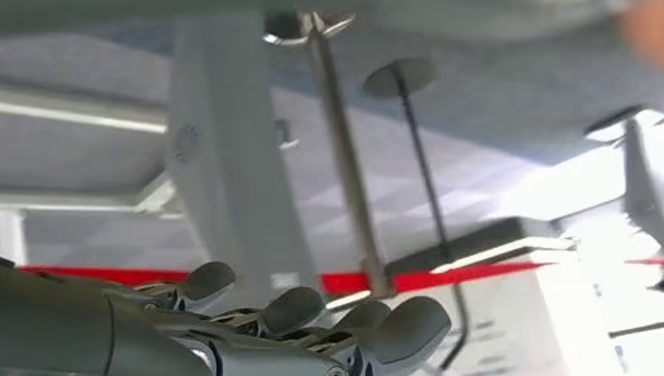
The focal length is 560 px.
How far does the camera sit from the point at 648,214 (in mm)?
3154

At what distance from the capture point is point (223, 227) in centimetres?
115.6

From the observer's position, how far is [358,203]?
151.8 centimetres

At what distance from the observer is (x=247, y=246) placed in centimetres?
113.4

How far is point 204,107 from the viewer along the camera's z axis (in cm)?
125.4

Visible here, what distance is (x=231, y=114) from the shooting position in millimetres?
1276

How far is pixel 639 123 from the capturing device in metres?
3.310

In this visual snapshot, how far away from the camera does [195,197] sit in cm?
124.8
